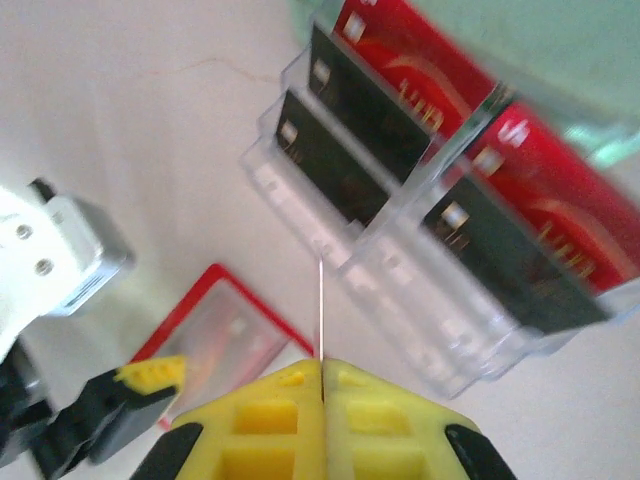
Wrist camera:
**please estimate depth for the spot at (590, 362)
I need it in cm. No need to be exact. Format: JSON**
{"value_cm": 24}

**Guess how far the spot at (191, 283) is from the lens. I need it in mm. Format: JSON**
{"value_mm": 281}

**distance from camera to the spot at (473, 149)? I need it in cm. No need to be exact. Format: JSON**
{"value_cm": 18}

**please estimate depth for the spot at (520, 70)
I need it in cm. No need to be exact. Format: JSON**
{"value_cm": 19}

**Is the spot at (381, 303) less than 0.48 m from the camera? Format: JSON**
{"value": true}

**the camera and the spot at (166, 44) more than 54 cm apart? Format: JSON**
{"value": false}

